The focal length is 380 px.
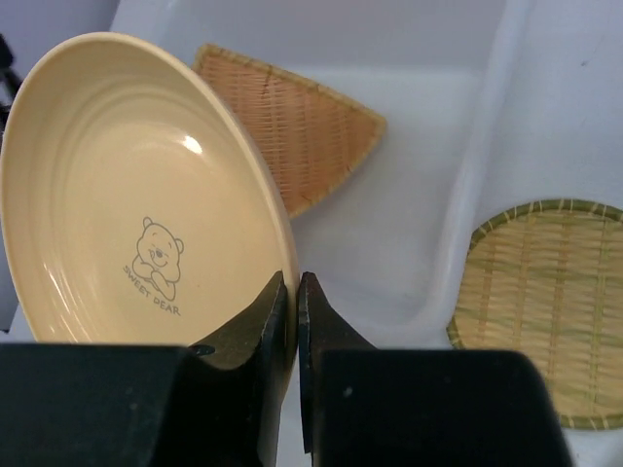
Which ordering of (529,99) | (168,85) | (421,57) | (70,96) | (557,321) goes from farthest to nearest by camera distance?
(421,57), (529,99), (557,321), (70,96), (168,85)

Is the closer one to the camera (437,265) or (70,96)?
(70,96)

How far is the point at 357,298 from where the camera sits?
0.40 metres

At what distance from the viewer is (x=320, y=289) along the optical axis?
12.4 centimetres

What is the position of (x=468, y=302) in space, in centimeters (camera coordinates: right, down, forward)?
(14.4, 5.7, 34.8)

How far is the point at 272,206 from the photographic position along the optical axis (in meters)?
0.13

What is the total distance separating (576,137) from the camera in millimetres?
333

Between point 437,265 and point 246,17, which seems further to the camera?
point 246,17

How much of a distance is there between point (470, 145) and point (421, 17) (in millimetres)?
167

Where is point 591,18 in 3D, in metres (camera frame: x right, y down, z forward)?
(0.256, -0.202, 0.346)

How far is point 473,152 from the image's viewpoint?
370 mm

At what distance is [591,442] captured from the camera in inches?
11.41

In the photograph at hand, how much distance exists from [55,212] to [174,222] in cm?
8.4

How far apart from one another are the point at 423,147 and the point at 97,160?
305 millimetres

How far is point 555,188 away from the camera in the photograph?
333mm

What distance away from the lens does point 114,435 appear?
0.03 m

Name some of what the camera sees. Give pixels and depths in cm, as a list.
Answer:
- round woven tray (545, 302): 32.1 cm
- yellow-orange plate (146, 195): 18.7 cm
- triangular tray (292, 136): 39.9 cm
- bin (419, 195): 38.6 cm

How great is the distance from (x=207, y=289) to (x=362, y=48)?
0.38 m
